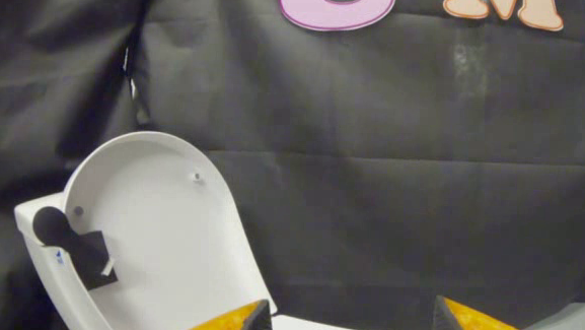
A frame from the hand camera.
Prompt: What's the as-the-crow-flies distance from the point at 470,205 to the point at 498,71?
(A) 35.0 cm
(B) 24.7 cm
Response: A

Prompt: Estimate the distance between the camera and the point at 530,50.
(A) 56.2 cm
(B) 26.0 cm
(C) 121.4 cm
(D) 262.3 cm
Response: A

Prompt: What distance is the point at 532,68 from the camera at?
(A) 113.7 cm
(B) 56.9 cm
(C) 454.1 cm
(D) 227.3 cm
Response: B

Prompt: Any idea how far the point at 530,50 is from the point at 532,68?
(A) 5.0 cm
(B) 7.4 cm
(C) 10.9 cm
Response: A

Prompt: Please give distance of the point at 549,8 from the point at 526,302.
(A) 89.9 cm
(B) 45.9 cm
(C) 175.9 cm
(D) 344.4 cm
Response: A

